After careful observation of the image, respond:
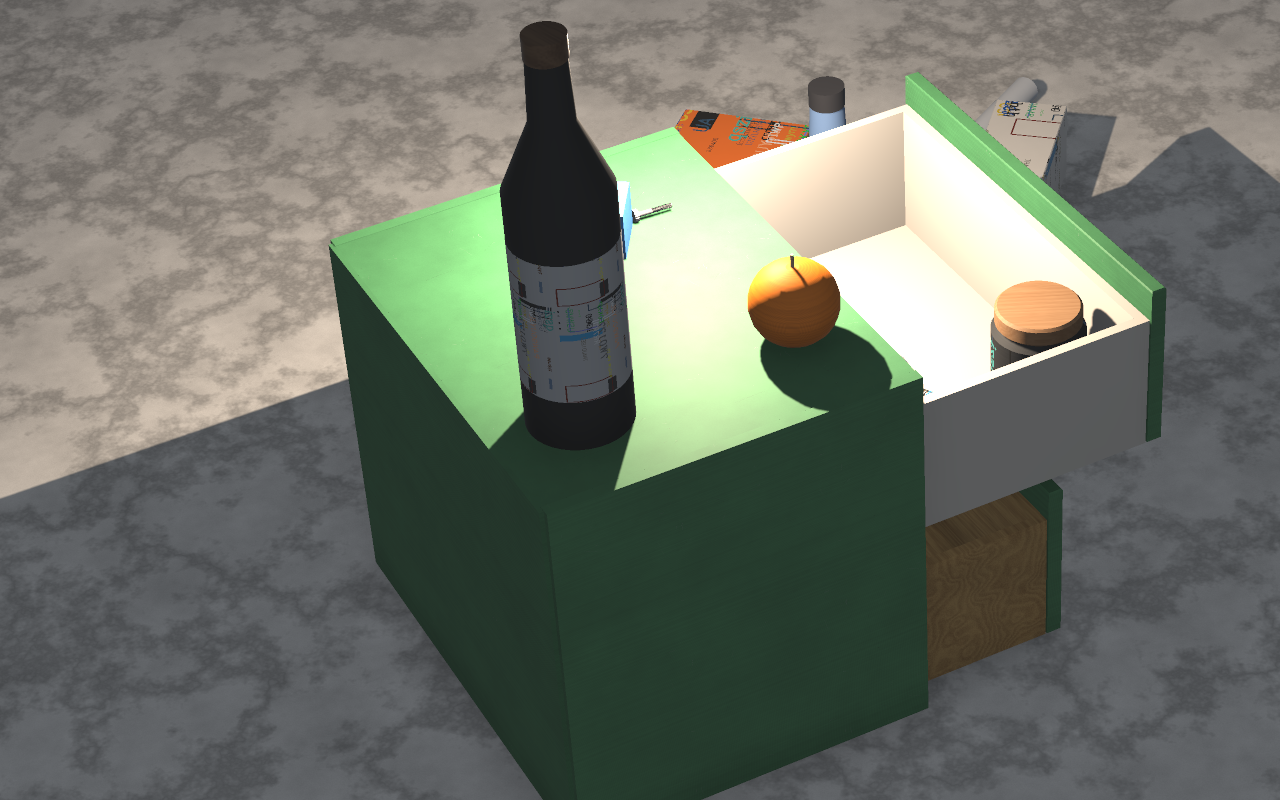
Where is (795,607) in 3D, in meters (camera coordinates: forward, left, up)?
(2.295, -0.109, -0.145)

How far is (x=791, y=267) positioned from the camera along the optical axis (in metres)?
2.24

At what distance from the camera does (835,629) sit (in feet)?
7.63

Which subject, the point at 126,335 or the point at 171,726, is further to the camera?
the point at 126,335

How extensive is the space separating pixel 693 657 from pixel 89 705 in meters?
0.50

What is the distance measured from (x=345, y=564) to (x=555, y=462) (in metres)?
0.45

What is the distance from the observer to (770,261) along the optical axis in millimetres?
2354

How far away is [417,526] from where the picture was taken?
96.01 inches

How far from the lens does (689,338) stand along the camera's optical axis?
90.01 inches

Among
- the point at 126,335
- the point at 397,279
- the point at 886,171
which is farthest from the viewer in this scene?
the point at 126,335

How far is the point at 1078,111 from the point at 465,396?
99.1 cm

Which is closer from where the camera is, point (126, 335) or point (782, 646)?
point (782, 646)

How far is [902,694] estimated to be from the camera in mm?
2396

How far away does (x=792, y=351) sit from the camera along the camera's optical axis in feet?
7.44

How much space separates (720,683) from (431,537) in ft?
0.84

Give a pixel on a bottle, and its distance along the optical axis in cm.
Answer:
(565, 262), 210.1 cm

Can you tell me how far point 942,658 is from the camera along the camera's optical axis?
7.942 ft

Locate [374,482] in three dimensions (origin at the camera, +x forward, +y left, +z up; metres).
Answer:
(2.513, 0.203, -0.063)
